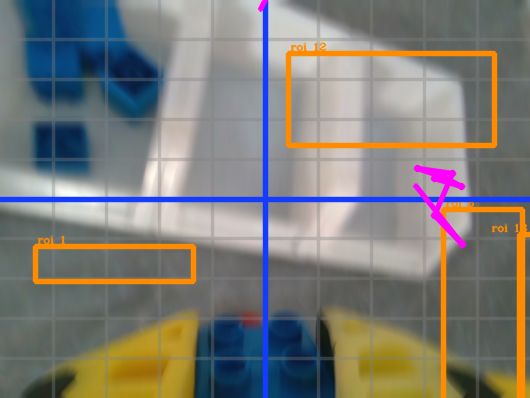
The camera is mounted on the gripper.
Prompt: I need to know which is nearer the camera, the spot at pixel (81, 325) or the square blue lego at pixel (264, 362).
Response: The square blue lego at pixel (264, 362).

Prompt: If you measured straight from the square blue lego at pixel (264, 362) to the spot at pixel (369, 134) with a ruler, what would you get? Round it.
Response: About 12 inches.

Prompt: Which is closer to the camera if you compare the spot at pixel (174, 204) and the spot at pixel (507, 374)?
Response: The spot at pixel (174, 204).

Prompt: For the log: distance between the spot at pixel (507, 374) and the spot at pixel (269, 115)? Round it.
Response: About 14 inches.

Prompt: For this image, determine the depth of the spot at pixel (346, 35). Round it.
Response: About 11 inches.

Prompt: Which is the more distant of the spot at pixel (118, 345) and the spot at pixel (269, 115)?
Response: The spot at pixel (269, 115).

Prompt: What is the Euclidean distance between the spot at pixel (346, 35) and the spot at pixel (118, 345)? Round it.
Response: About 11 inches.

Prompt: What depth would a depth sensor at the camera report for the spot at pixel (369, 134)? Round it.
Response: About 14 inches.

